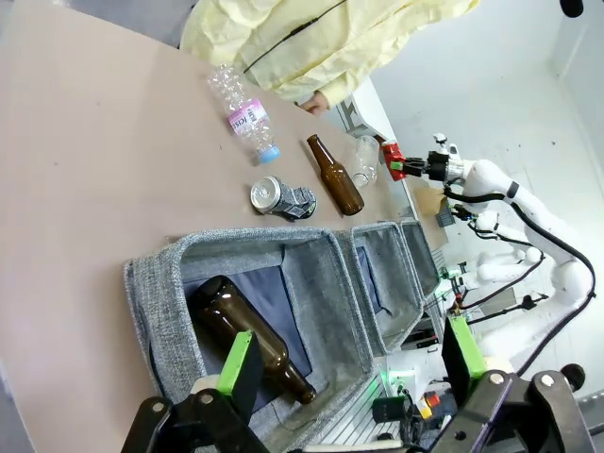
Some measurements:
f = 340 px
* **the spot at pixel (165, 341) z-depth (inches):** 9.5
* **the spot at pixel (97, 276) z-depth (inches):** 10.1
* **the spot at pixel (426, 205) z-depth (inches):** 86.5
* **the spot at pixel (444, 49) z-depth (inches):** 100.5
* **the spot at pixel (346, 213) z-depth (inches):** 29.3
* **the spot at pixel (221, 351) z-depth (inches):** 13.5
